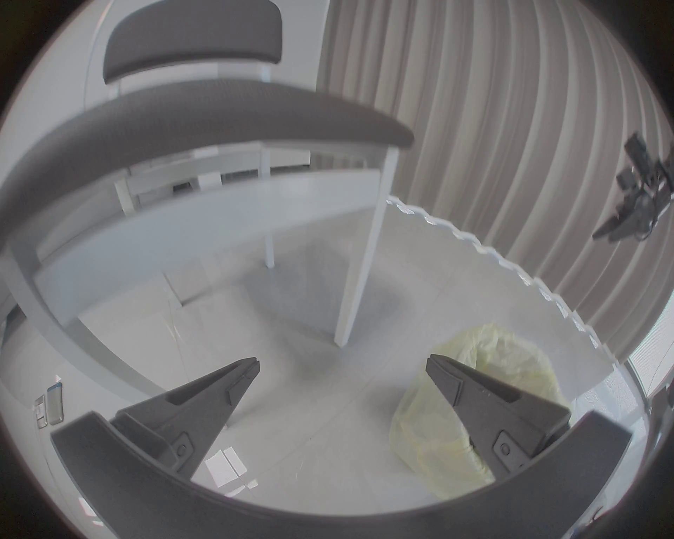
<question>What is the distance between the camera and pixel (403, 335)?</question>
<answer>53.2 centimeters</answer>
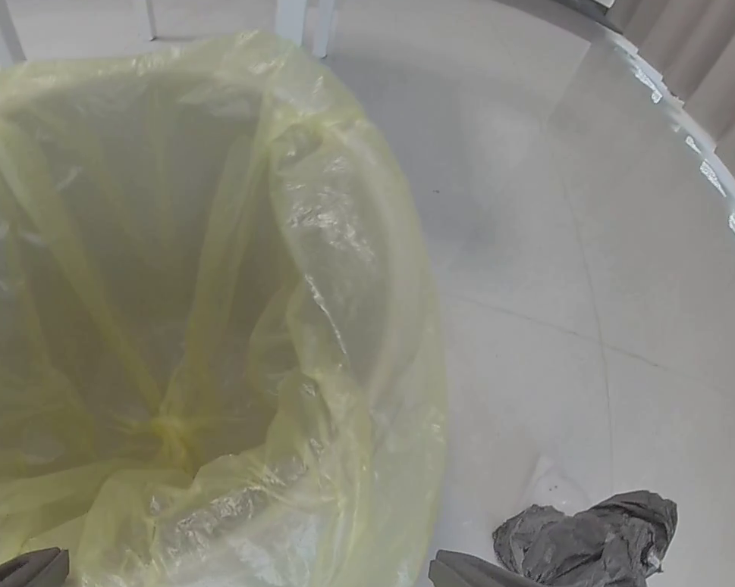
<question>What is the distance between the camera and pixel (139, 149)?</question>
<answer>18.0 centimeters</answer>
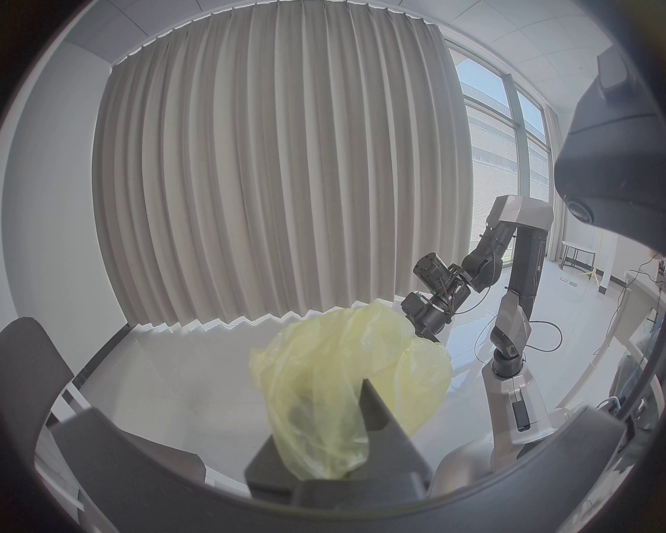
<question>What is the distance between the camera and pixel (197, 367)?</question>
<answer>91.4 centimeters</answer>
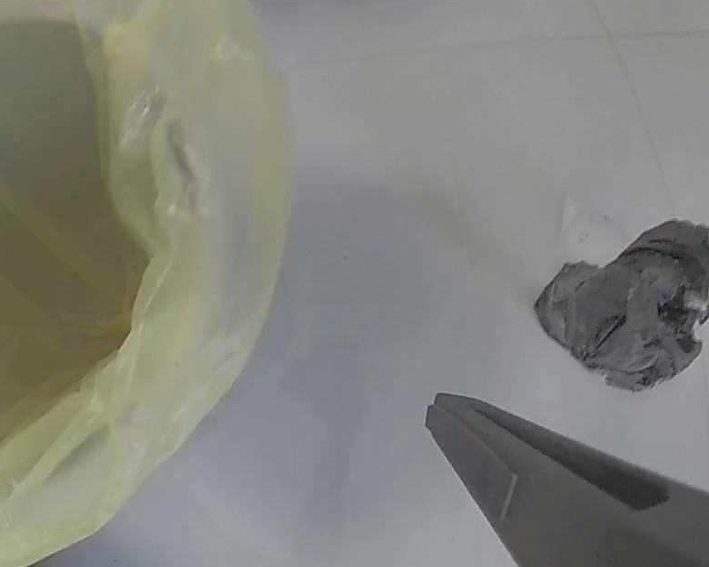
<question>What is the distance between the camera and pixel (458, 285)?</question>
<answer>39.8 centimeters</answer>
